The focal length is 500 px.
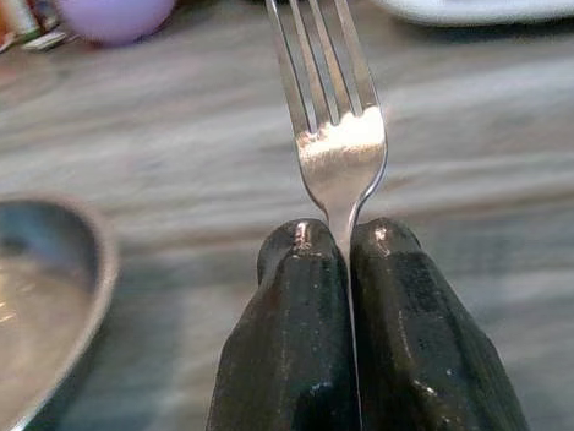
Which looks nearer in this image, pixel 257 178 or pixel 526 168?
pixel 526 168

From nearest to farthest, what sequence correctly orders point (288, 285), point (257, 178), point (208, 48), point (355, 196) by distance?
point (288, 285) → point (355, 196) → point (257, 178) → point (208, 48)

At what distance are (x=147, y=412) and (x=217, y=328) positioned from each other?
1.39 inches

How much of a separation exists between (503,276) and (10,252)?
19.3cm

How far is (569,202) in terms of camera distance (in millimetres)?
192

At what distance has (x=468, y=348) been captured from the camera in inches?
2.51

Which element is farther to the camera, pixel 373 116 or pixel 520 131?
pixel 520 131

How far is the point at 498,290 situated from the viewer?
0.534ft

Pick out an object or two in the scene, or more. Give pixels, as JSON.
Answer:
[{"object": "fork", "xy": [331, 110]}]

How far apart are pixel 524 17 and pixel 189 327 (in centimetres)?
29.3

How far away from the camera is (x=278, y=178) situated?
24.7 cm

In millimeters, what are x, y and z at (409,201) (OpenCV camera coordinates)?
(53, -6, 211)

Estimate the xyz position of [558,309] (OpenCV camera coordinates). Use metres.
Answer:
(0.085, 0.029, 0.153)

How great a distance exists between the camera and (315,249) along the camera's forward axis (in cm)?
8.4

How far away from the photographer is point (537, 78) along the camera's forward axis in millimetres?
281

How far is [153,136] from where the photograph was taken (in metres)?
0.32

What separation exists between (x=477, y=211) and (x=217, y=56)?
1.005ft

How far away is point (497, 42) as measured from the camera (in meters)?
0.34
